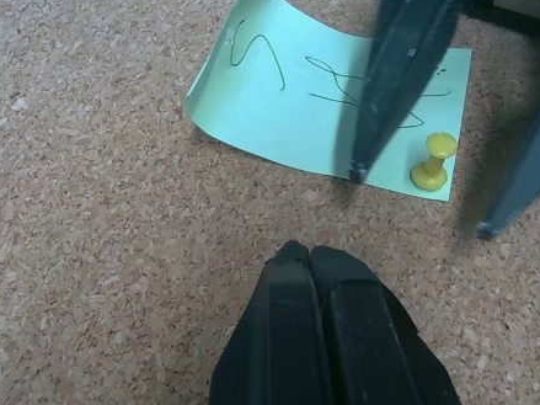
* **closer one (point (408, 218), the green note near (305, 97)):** Point (408, 218).
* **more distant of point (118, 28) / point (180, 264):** Point (118, 28).
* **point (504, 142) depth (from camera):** 12.4 cm.
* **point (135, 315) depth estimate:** 10.2 cm.
